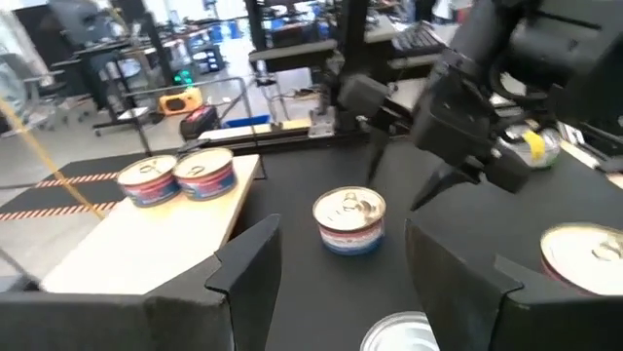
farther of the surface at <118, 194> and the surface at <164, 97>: surface at <164, 97>
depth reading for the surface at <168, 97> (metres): 3.71
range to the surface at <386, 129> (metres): 0.32
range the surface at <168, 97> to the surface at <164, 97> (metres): 0.06
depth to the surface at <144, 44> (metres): 3.64
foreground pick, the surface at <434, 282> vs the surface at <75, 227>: surface at <434, 282>
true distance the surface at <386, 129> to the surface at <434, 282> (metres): 0.25
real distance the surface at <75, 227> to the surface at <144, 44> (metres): 2.46
